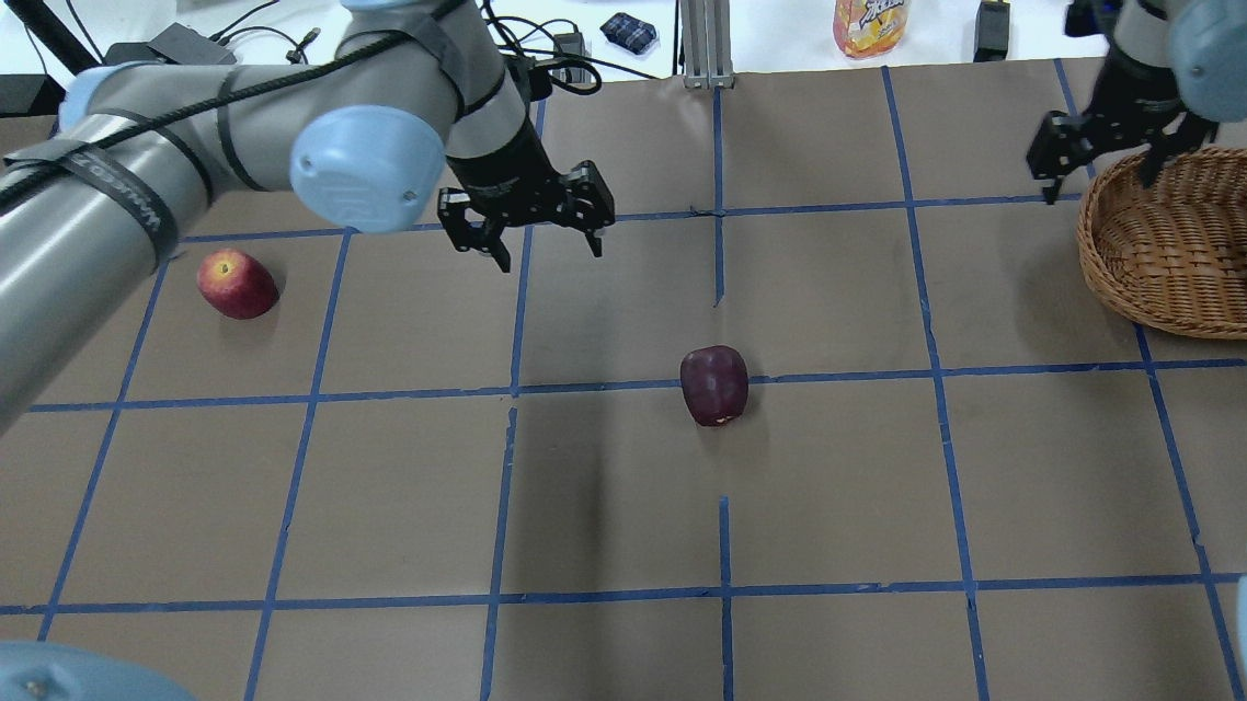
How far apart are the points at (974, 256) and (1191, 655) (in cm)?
48.7
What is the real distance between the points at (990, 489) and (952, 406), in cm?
10.0
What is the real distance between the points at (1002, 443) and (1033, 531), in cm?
9.9
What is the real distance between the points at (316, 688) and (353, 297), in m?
0.459
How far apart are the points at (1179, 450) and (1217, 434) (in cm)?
4.6
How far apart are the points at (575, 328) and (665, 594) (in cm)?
33.9
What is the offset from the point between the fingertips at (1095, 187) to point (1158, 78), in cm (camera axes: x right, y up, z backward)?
-2.8, 4.4, 15.2
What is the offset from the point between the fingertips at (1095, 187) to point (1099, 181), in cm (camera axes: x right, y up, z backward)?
7.8, 4.6, -14.3
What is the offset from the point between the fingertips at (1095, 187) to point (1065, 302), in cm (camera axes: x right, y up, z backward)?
4.4, -9.4, -15.4
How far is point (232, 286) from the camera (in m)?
0.909
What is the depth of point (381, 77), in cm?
43.6
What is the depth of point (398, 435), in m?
0.877
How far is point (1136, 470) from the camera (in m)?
0.817
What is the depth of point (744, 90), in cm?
105.8
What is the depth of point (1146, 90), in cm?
59.9
